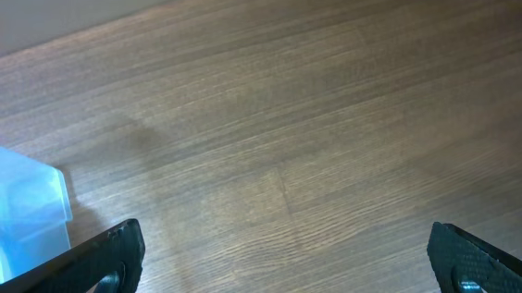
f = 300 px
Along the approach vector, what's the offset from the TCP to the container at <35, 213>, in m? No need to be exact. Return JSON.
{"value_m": 0.14}
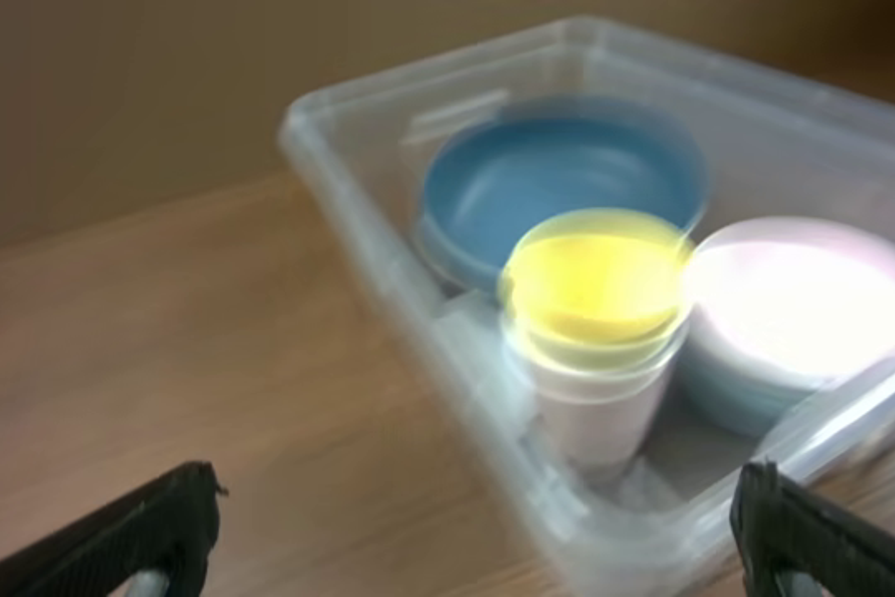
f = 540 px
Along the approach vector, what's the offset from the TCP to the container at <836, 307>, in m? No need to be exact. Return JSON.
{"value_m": 0.17}
